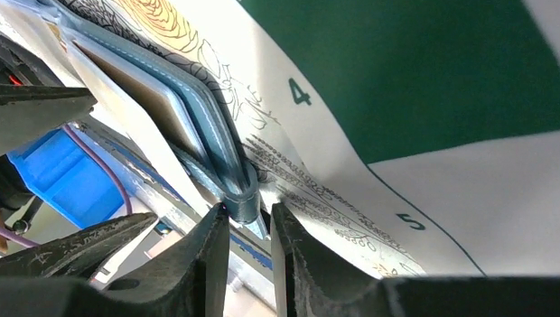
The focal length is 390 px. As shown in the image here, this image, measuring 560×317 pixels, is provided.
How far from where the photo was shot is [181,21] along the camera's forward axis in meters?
0.090

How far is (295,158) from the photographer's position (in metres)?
0.107

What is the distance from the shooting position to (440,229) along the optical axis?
0.080 meters

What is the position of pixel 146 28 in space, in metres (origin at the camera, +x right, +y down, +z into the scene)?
(-0.037, -0.036, 0.105)

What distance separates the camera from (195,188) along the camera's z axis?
0.509 ft

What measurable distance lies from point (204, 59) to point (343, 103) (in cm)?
4.4

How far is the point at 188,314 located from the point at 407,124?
48 millimetres

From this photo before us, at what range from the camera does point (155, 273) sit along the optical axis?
0.079 metres

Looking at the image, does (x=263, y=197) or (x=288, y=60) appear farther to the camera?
(x=263, y=197)

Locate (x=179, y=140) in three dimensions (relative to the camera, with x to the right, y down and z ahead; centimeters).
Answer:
(-3.5, -0.6, 13.3)

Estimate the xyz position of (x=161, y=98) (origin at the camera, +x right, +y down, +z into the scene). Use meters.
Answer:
(-0.036, -0.018, 0.116)

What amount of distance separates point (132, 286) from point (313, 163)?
5.1 cm

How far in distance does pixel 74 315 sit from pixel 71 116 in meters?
0.184

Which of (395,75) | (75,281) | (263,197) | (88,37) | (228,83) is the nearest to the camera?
(75,281)

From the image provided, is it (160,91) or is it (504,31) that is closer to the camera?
(504,31)

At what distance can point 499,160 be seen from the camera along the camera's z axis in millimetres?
55

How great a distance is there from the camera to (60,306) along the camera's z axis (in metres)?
0.031

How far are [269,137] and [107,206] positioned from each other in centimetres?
77.1

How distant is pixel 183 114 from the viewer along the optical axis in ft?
0.377

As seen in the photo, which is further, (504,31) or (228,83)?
(228,83)

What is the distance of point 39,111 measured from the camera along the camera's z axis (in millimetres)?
173

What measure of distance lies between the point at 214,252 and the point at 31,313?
0.074 m

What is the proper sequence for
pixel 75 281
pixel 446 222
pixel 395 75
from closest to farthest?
pixel 75 281, pixel 395 75, pixel 446 222
